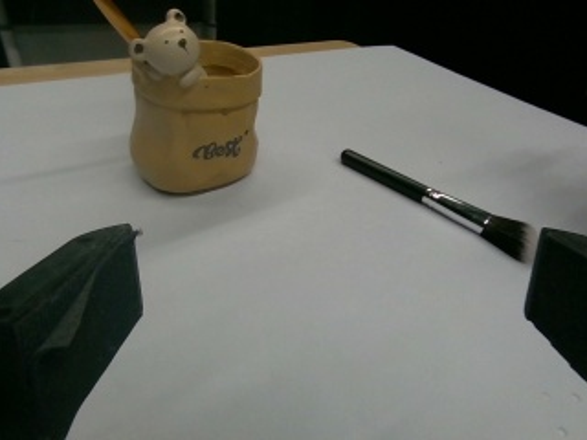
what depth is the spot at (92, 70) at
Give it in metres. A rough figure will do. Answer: Around 0.44 m
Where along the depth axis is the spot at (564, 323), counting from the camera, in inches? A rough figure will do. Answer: Around 3 in
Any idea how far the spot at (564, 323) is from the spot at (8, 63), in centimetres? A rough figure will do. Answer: Around 176 cm
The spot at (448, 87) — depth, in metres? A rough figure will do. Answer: Around 0.51 m
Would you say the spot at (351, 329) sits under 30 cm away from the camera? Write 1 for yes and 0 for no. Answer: 1
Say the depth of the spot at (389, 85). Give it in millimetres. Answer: Around 486 mm
